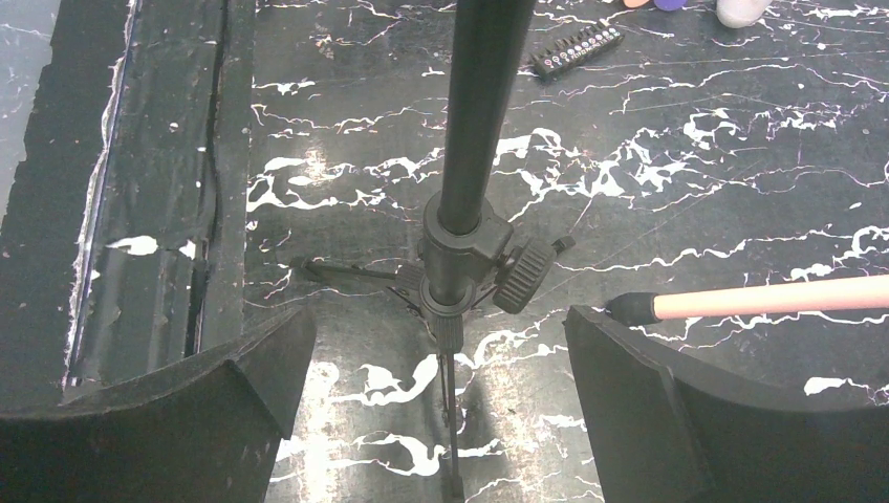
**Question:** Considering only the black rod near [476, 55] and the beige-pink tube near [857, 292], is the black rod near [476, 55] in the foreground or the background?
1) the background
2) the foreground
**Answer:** 2

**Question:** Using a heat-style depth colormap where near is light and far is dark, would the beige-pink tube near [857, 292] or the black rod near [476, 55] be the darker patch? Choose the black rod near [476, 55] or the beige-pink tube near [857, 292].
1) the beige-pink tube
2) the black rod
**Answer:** 1

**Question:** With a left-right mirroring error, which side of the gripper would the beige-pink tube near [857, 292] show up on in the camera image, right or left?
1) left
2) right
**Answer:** 1

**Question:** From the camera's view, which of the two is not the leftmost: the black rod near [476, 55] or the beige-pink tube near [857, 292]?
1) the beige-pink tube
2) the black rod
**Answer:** 1

